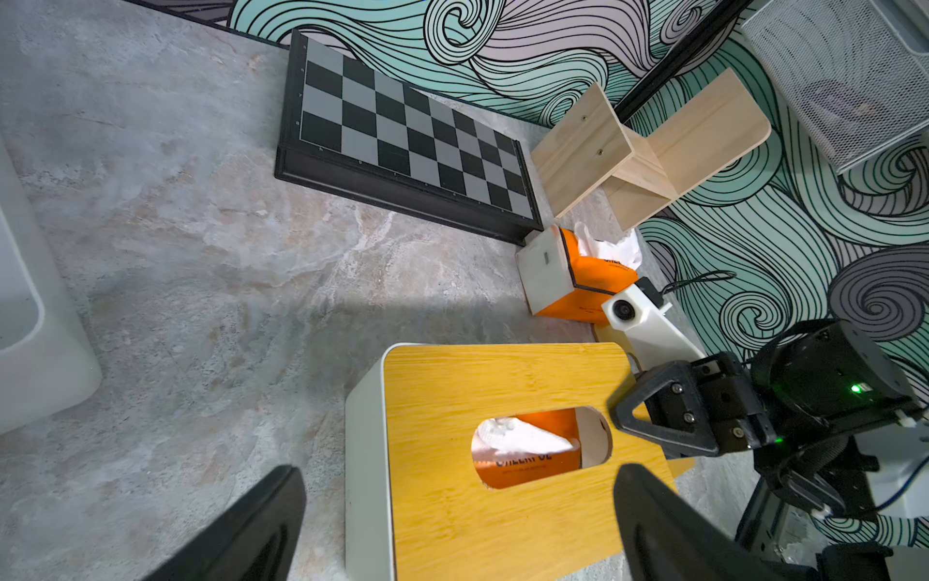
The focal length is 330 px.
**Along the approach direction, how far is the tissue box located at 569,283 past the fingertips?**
Approximately 26.9 cm

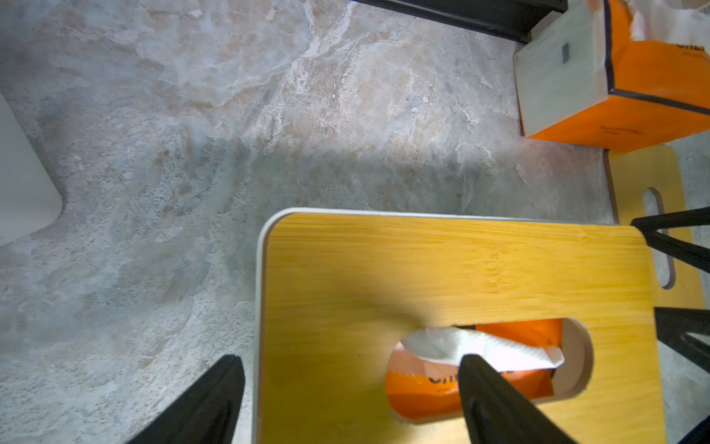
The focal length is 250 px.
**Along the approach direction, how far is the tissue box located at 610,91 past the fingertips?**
Approximately 14.6 cm

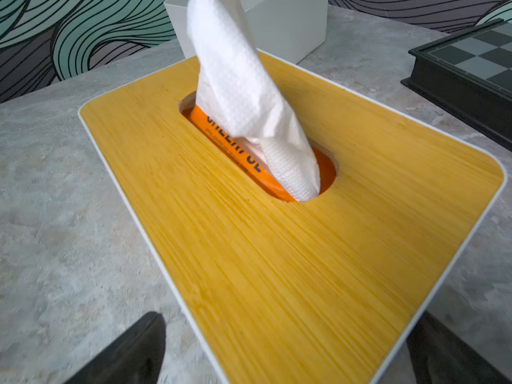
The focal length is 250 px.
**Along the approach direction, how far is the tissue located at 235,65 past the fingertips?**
Approximately 2.9 cm

